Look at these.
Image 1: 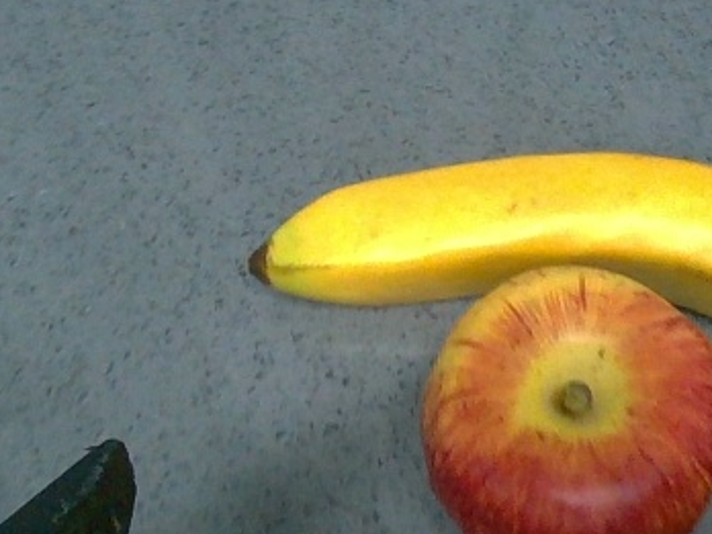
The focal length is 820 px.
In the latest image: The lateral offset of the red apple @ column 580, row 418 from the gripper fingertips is 3.0 cm right.
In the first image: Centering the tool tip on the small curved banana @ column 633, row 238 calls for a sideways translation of 5.7 cm right.
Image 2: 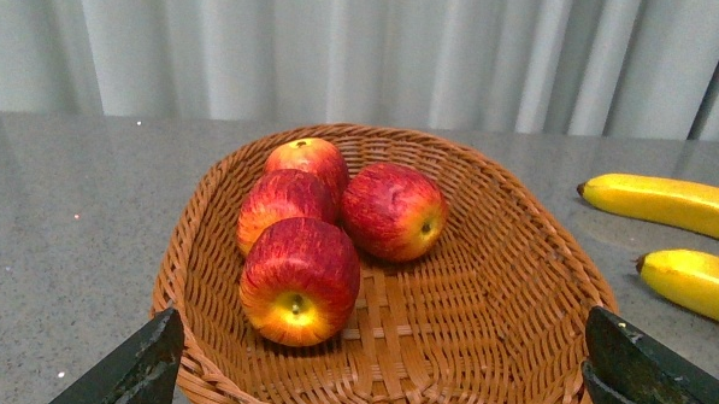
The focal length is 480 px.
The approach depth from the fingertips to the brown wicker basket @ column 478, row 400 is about 8.9 cm.
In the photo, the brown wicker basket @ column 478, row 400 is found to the right of the gripper.
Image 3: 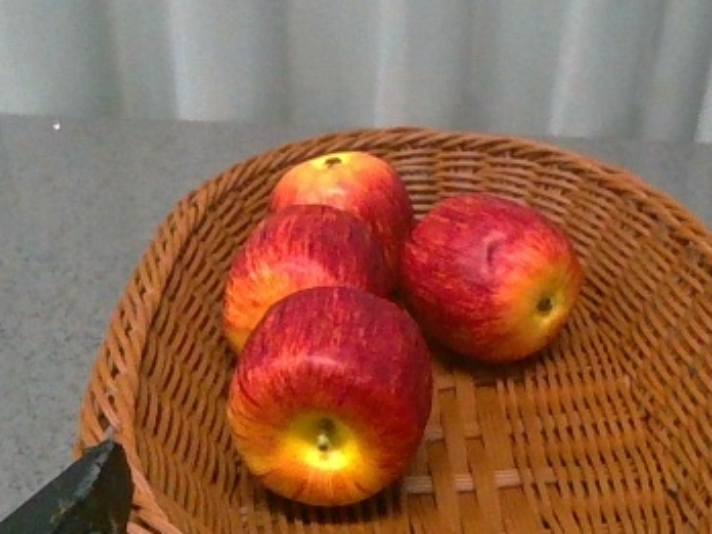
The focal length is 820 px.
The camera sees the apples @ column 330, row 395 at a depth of 24.3 cm.
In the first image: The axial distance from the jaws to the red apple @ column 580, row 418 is 5.0 cm.
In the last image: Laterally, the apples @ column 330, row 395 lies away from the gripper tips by 2.5 cm left.
